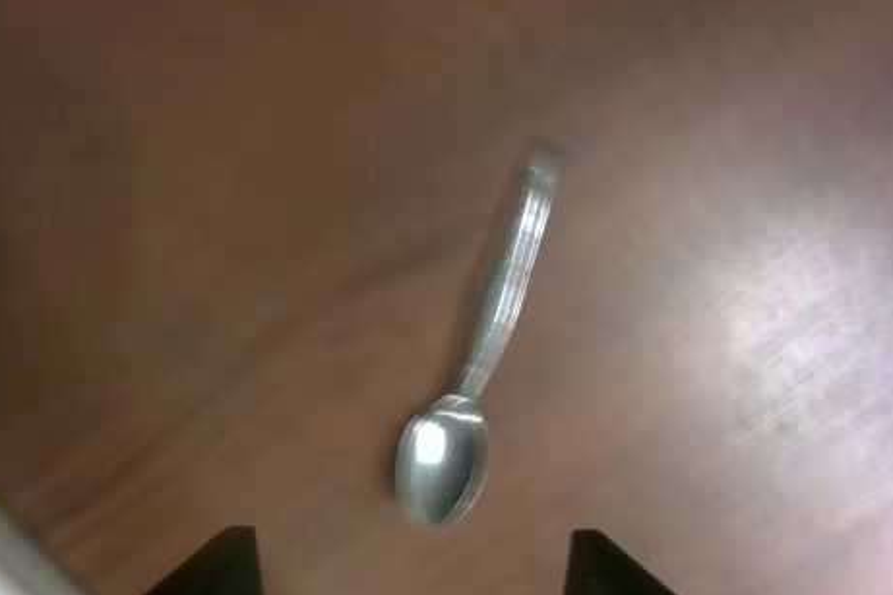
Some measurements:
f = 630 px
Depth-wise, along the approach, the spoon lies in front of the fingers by 5 inches.
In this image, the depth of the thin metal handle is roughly 8 inches.
